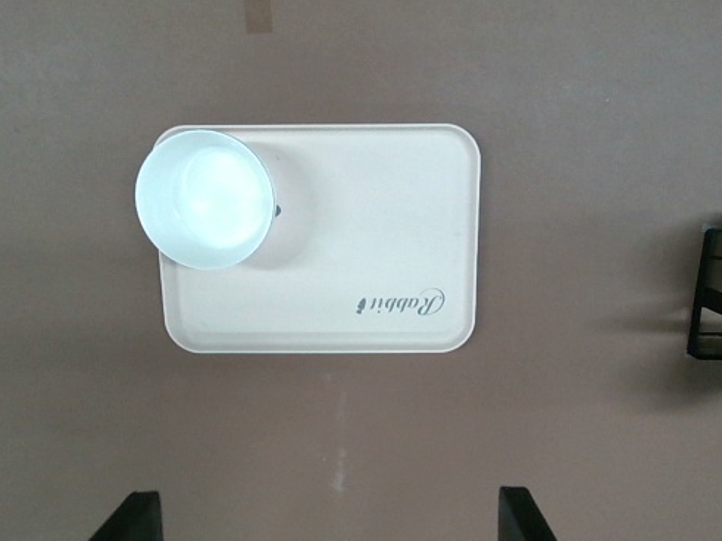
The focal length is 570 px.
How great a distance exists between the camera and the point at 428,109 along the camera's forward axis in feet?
1.739

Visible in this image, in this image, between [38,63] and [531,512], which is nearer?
[531,512]

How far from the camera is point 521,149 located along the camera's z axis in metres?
0.535

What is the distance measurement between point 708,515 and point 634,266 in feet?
0.971

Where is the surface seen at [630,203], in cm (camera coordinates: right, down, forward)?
(25.9, -6.4, 54.3)

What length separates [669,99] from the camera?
52.4 cm

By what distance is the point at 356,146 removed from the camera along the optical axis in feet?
1.760

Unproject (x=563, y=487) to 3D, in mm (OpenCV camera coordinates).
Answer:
(218, 233, 601)

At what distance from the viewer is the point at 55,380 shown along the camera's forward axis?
588 millimetres

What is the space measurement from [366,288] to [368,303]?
15 millimetres

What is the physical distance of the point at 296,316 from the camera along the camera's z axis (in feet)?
1.867

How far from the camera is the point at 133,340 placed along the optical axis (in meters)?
0.578

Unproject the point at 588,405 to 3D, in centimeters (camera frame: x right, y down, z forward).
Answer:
(23.7, 14.0, 58.3)

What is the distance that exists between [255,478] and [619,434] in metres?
0.389

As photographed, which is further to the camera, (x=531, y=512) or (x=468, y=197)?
(x=468, y=197)

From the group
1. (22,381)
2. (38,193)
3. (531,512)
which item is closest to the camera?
(531,512)

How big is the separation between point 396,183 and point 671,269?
285 millimetres

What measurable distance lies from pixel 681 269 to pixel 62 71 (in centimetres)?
62.0

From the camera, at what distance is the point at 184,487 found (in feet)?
1.998

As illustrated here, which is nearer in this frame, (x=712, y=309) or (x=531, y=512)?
(x=531, y=512)

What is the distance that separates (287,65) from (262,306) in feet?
0.753

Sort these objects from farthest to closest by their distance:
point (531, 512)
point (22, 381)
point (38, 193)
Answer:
point (22, 381)
point (38, 193)
point (531, 512)

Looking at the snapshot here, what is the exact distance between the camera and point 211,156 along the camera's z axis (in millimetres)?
519
